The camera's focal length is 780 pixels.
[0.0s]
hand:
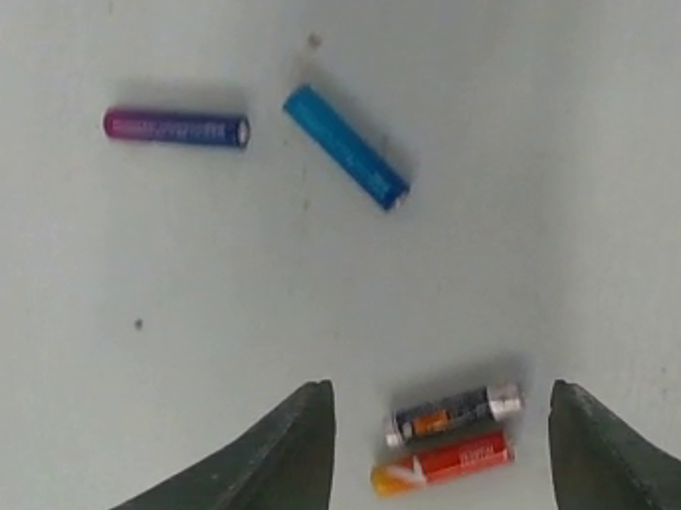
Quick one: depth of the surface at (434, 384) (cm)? 22.9
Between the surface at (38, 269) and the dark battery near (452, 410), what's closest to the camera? dark battery near (452, 410)
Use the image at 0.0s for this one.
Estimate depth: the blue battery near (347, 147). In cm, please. 22.3
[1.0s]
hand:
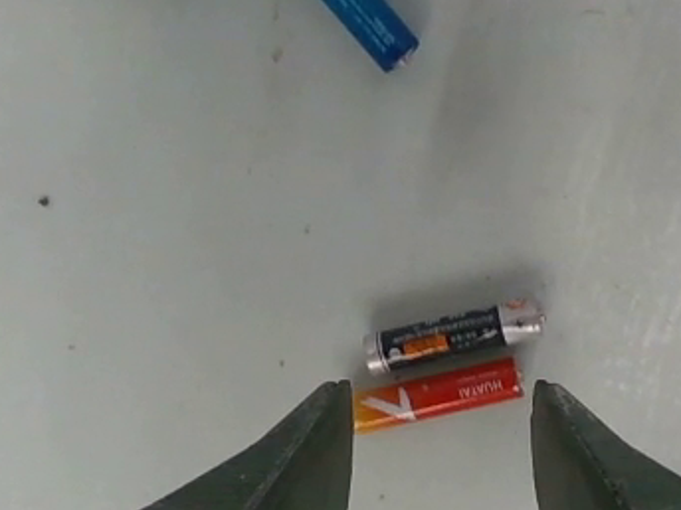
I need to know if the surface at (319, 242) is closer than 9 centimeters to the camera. Nope.
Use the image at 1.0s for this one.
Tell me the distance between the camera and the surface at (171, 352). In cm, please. 20.3
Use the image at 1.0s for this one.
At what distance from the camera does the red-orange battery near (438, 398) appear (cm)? 18.0
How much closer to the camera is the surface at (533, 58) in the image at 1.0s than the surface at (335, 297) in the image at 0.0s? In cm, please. 6.5
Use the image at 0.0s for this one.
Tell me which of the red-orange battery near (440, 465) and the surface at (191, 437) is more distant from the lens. surface at (191, 437)
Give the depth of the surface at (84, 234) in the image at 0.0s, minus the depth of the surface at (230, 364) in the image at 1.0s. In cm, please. 6.0
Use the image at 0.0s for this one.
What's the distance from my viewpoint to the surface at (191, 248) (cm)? 24.9
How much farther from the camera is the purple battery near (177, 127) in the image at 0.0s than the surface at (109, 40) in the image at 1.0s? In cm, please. 4.7
